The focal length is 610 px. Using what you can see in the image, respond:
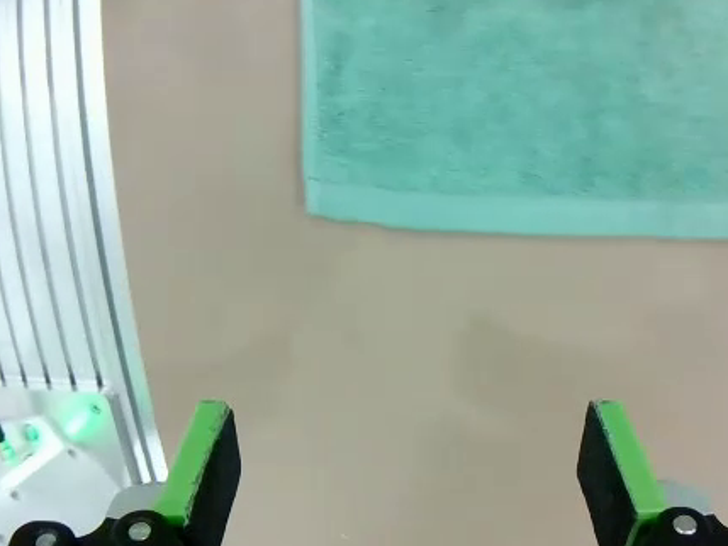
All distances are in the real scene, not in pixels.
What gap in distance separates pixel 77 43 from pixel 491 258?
365mm

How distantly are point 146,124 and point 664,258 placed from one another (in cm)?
26.5

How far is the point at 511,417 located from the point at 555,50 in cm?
18.3

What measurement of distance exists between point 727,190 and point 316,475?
0.865 feet

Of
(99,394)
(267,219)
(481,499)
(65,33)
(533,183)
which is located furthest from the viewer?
(99,394)

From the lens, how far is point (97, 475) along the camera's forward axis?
497 millimetres

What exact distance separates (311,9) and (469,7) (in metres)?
0.073

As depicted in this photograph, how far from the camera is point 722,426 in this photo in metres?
0.291

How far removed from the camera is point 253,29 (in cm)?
27.3

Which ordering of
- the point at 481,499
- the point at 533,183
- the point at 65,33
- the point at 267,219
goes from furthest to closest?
the point at 65,33 > the point at 481,499 > the point at 267,219 > the point at 533,183

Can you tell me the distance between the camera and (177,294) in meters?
0.313

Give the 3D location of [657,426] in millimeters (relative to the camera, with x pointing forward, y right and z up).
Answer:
(296, 156, -83)

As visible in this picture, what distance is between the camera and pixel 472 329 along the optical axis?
29.7cm

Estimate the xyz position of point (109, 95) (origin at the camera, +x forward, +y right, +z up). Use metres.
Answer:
(0.290, -0.132, 0.091)

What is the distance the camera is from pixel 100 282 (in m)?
0.474

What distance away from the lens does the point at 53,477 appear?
46.6 cm

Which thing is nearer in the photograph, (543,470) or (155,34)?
(155,34)

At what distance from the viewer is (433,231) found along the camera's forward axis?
11.32 inches

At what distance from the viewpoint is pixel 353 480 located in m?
0.328

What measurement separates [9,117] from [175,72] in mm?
269

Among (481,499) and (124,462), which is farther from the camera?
(124,462)

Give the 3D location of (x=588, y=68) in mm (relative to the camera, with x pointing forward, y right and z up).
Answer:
(257, 102, 93)

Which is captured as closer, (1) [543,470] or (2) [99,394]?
(1) [543,470]
